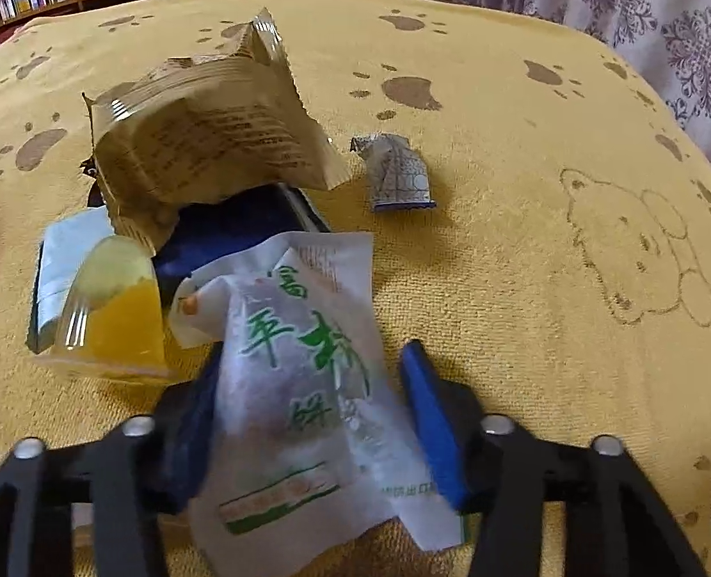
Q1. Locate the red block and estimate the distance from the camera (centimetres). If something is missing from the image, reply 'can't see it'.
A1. can't see it

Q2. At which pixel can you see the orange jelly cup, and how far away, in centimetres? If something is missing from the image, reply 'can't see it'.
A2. (120, 316), 10 centimetres

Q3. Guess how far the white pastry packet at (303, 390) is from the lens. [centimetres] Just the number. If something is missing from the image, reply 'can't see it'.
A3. 10

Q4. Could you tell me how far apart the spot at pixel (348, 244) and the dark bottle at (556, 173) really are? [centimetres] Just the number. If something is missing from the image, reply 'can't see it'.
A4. can't see it

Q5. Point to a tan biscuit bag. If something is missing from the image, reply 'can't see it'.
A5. (207, 141)

